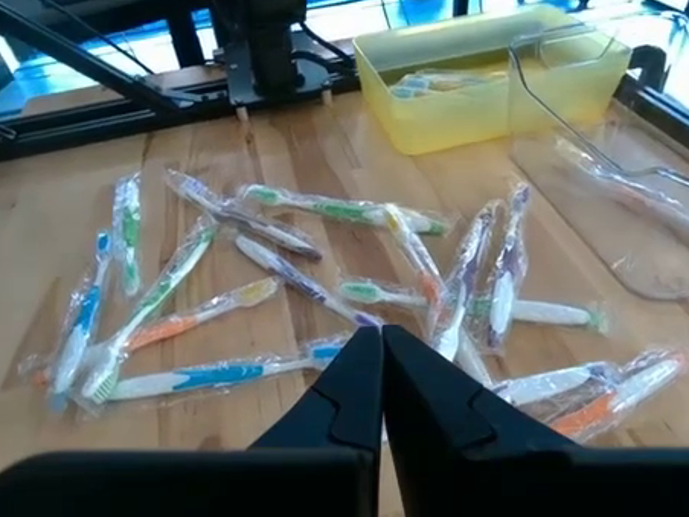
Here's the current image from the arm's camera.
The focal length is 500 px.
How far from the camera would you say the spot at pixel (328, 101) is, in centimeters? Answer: Approximately 61.0 centimeters.
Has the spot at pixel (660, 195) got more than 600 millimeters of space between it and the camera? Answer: No
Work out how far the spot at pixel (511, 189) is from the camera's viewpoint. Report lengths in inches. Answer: 17.9 inches or so.
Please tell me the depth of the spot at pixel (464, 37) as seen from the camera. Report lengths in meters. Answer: About 0.627 meters.
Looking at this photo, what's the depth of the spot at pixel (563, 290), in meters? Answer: About 0.360 meters from the camera.
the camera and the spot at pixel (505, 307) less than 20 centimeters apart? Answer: No
